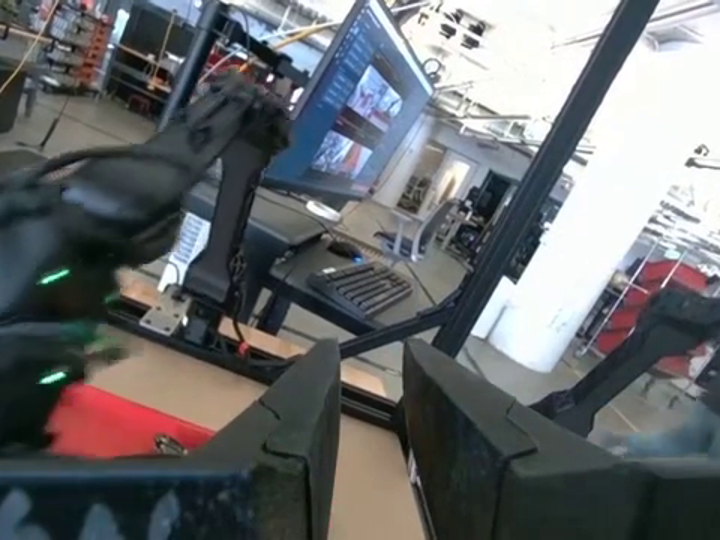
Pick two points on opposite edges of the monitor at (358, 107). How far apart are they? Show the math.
Physical span ≈ 40.1 cm
Edges: (309, 193), (401, 34)
Apparent span = sqrt((401 - 309)^2 + (193 - 34)^2) = 184 px
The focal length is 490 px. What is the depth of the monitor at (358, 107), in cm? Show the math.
Distance = focal length * physical span / apparent span = 490 * 40.1 / 184 = 106.8 cm
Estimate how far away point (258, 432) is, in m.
0.065
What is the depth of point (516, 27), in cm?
509.2
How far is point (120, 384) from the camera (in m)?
0.595
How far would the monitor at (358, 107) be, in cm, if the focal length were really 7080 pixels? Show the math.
Distance = focal length * physical span / apparent span = 7080 * 40.1 / 184 = 1543.0 cm
